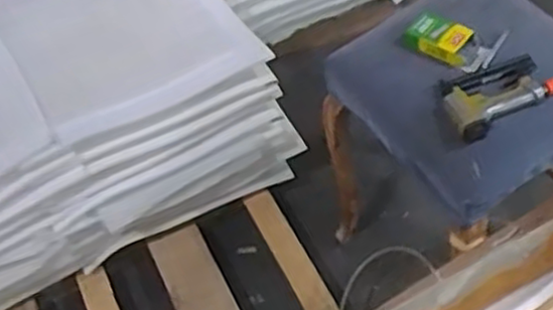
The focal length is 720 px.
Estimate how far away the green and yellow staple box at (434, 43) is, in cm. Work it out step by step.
Edge pixels: (403, 34), (465, 60)
Physical size ≈ 13.1 cm
Apparent size = √((465 − 403)² + (60 − 34)²) = 67 px
Distance from the camera = focal length × physical size ÷ apparent size = 720 × 13.1 ÷ 67 = 140.8 cm
